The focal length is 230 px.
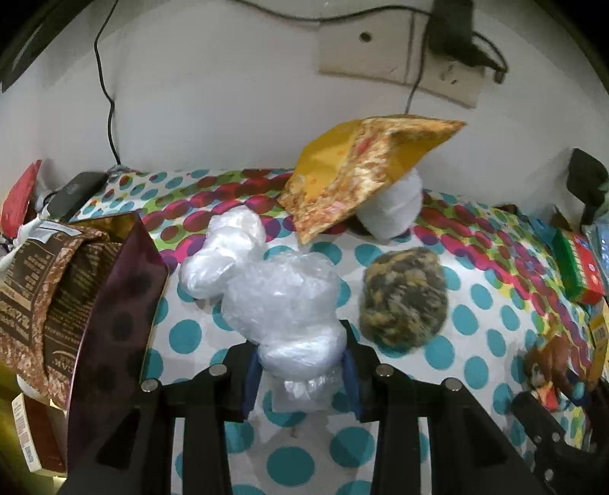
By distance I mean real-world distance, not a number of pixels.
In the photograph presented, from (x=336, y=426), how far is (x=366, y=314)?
0.214 feet

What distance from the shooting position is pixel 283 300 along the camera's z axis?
0.08 meters

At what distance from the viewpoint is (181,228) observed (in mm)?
196

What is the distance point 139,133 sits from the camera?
0.23 meters

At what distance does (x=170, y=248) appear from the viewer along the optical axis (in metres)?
0.18

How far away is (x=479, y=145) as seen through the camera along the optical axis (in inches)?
7.29

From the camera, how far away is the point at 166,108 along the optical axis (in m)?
0.20

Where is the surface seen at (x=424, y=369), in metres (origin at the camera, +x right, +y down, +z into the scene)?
(0.077, 0.066, 0.118)

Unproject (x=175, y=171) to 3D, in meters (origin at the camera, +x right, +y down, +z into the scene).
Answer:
(-0.170, -0.124, 0.267)

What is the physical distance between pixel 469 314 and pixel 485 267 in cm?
6.3

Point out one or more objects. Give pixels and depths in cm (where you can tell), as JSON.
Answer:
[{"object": "crumpled clear plastic bag", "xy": [281, 304]}, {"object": "yellow snack bag", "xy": [362, 178], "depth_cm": 11.9}, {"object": "white roll", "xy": [391, 209], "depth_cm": 15.8}, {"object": "polka-dot cloth", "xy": [476, 304], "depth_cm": 14.4}, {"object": "woven yarn ball", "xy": [403, 296], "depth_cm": 10.2}]

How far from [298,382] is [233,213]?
115 millimetres

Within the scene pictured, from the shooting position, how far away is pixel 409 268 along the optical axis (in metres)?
0.10

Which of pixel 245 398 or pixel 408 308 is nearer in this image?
pixel 245 398

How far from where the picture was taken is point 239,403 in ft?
0.20

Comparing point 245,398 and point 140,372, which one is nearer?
point 245,398

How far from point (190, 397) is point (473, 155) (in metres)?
0.33

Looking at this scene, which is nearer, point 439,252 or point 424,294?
point 424,294
